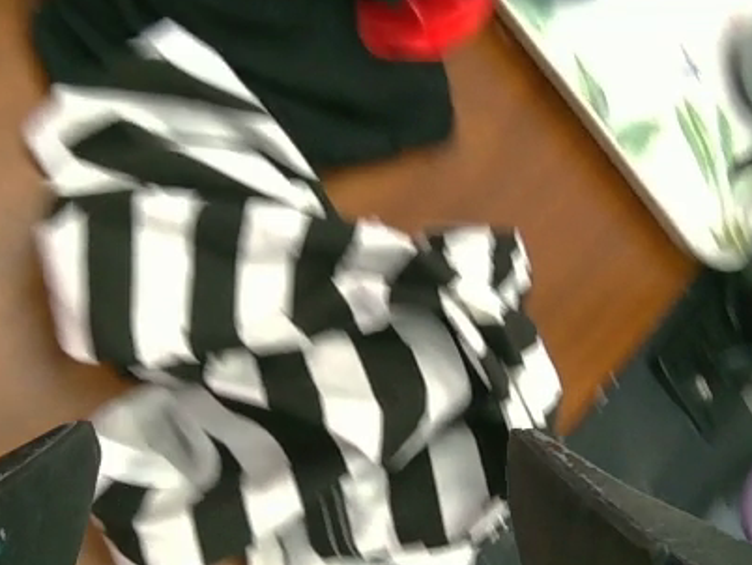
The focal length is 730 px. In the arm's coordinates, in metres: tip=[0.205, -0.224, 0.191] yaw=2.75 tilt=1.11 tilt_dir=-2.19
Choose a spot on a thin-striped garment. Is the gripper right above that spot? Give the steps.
Thin-striped garment: pixel (341, 367)
Going straight down, the gripper lands at: (149, 462)
Offset right in the image ≈ 0.056 m
Offset up in the image ≈ 0.033 m
Image right, in the arm's axes = (cos(yaw), sin(yaw)) = (cos(2.75), sin(2.75)) = (-0.924, 0.382)
Image up, in the arm's axes = (-sin(yaw), cos(yaw)) = (-0.382, -0.924)
Move = offset right * image right + offset up * image up = 0.056 * (-0.924, 0.382) + 0.033 * (-0.382, -0.924) = (-0.064, -0.009) m
Goal = tip + move = (0.205, -0.224) + (-0.064, -0.009) = (0.141, -0.233) m
Distance to move = sqrt((-0.064)^2 + (-0.009)^2) = 0.065 m
Lined up (within 0.02 m)? 0.065 >= 0.02, so no
